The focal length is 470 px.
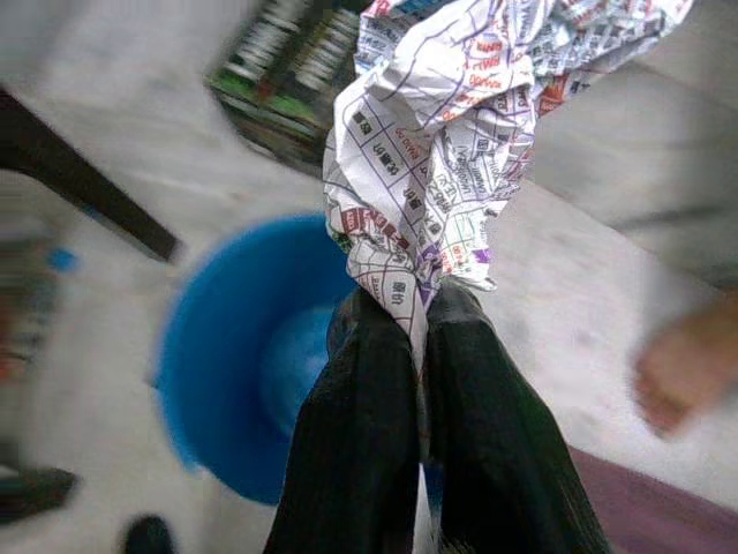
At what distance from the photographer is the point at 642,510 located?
569mm

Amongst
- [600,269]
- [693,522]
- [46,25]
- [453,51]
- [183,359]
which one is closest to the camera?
[453,51]

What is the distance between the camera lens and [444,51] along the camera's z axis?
2.94 inches

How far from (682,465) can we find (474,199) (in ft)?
2.276

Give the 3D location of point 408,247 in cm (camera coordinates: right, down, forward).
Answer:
(0.7, -0.4, 8.1)

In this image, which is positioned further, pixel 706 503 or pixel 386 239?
pixel 706 503

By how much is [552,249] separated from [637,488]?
324mm

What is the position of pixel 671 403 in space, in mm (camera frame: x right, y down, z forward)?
(390, 166, 597)

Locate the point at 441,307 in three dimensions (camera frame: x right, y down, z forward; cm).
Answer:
(1.2, 0.6, 7.8)

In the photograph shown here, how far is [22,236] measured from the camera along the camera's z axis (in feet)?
2.425

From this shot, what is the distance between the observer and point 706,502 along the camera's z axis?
582mm

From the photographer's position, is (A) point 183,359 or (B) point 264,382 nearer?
(A) point 183,359

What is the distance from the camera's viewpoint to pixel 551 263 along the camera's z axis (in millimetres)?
678

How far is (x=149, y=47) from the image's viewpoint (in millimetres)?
829

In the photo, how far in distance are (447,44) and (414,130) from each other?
0.048ft

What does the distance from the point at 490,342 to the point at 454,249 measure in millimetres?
24

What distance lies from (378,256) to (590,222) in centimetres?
70.7

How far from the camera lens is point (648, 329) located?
0.651 metres

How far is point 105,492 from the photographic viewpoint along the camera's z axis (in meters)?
0.613

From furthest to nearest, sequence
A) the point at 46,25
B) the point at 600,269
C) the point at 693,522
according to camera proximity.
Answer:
the point at 46,25
the point at 600,269
the point at 693,522

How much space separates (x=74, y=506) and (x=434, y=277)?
0.723 m

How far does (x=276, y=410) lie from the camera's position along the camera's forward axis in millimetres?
606

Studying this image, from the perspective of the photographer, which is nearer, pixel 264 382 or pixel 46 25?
pixel 264 382
